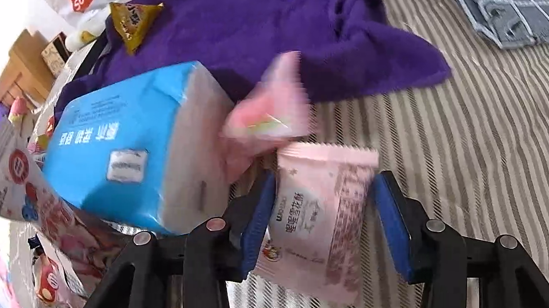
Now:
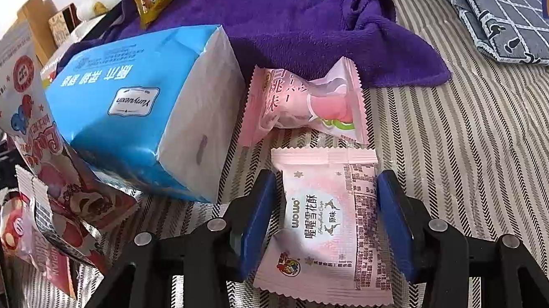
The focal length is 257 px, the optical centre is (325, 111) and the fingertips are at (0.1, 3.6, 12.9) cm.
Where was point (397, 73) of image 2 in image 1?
[392, 78]
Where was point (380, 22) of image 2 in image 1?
[367, 28]
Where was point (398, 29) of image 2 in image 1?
[388, 31]
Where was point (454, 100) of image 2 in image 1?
[455, 97]
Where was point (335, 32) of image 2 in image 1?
[321, 48]
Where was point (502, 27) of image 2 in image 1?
[501, 8]
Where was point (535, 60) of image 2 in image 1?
[539, 41]
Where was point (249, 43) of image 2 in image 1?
[233, 72]
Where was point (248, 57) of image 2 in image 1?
[235, 85]
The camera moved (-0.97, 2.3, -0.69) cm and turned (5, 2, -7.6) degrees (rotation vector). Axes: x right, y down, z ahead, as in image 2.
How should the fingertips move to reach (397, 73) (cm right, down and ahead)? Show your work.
Match in image 1: (392, 78)
Lens distortion: small
Without the rotation = (392, 78) rotated by (-5, -2, 7.6) degrees = (384, 109)
Disparity in y = 109 - 73 = 36 px
Pixels from centre = 109 - 111 = -2 px
Depth = (focal length × move down - pixels from centre × move ahead) / disparity = (257 × 2.3 - (-2) × (-0.69)) / 36 = (591.1 - 1.38) / 36 = 589.72 / 36 = 16.4 cm
Right of the camera ≈ 4.8 cm
Down from the camera ≈ -2.5 cm
From the fingertips = (right, down, depth) - fingertips = (4.8, -2.5, 16.4) - (0.1, 3.6, 12.9) = (4.7, -6.1, 3.5) cm
Between the fingers? no
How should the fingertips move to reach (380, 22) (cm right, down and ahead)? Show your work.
Match in image 1: (367, 28)
Lens distortion: small
Without the rotation = (367, 28) rotated by (-5, -2, 7.6) degrees = (366, 58)
Disparity in y = 58 - 22 = 36 px
Pixels from centre = 58 - 111 = -53 px
Depth = (focal length × move down - pixels from centre × move ahead) / disparity = (257 × 2.3 - (-53) × (-0.69)) / 36 = (591.1 - 36.57) / 36 = 554.53 / 36 = 15.4 cm
Right of the camera ≈ 3.5 cm
Down from the camera ≈ -5.7 cm
From the fingertips = (right, down, depth) - fingertips = (3.5, -5.7, 15.4) - (0.1, 3.6, 12.9) = (3.4, -9.3, 2.5) cm
Between the fingers? no
